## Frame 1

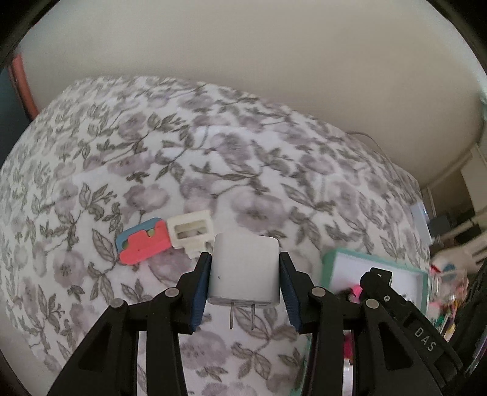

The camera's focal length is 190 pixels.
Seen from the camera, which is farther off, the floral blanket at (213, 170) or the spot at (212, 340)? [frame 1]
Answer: The floral blanket at (213, 170).
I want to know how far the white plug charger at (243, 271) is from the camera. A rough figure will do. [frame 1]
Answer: About 100 mm.
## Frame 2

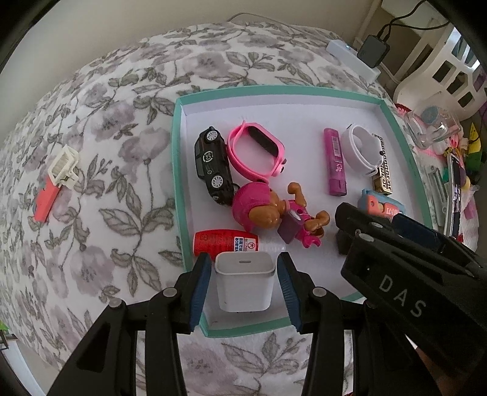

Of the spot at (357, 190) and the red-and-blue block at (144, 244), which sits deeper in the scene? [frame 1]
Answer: The spot at (357, 190).
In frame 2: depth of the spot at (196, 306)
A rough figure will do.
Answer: About 73 mm.
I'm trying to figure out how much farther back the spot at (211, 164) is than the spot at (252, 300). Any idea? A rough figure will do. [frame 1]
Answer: About 183 mm.
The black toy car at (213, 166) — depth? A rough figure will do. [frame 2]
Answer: About 148 mm.
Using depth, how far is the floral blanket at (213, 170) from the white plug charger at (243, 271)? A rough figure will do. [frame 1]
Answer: About 202 mm.
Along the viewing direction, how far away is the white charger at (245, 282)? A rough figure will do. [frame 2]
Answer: About 121 mm.
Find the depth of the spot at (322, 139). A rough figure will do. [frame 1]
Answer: About 355 mm.
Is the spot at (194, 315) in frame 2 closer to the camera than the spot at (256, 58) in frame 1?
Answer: Yes.
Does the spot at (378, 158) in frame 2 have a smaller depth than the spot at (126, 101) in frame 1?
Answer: Yes.
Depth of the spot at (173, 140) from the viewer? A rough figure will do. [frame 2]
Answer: About 159 mm.
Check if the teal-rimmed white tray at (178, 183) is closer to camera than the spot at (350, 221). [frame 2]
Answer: No.
